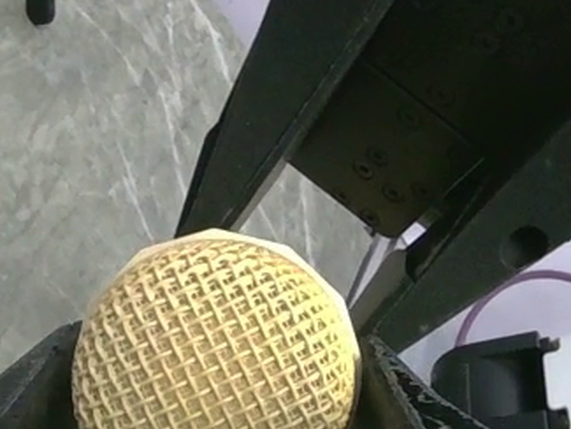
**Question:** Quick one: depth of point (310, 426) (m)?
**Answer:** Approximately 0.100 m.

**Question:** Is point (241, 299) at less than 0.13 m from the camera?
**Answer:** yes

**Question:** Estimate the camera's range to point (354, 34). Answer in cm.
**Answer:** 14.9 cm or so.

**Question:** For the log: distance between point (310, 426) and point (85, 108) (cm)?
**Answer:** The distance is about 35.1 cm.

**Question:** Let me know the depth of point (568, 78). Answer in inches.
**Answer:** 6.0 in from the camera.

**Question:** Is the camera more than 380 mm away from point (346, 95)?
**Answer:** no

